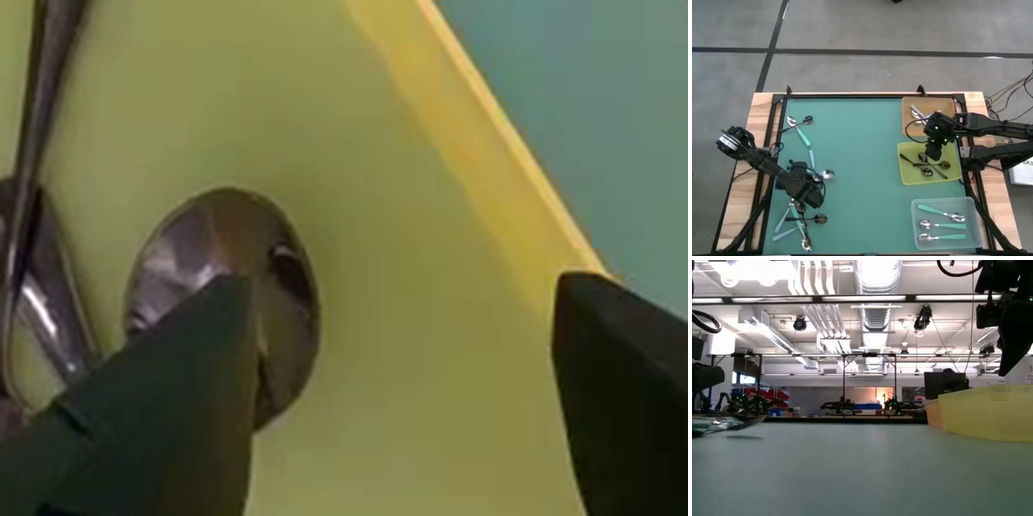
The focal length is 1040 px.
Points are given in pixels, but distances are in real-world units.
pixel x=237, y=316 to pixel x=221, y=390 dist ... 1.3 centimetres
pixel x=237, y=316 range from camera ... 9.5 centimetres
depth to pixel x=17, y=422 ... 21.4 centimetres
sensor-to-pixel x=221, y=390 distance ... 8.3 centimetres
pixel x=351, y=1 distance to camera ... 21.0 centimetres
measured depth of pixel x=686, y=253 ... 21.3 centimetres
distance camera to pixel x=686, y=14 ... 21.0 centimetres
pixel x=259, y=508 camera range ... 21.8 centimetres
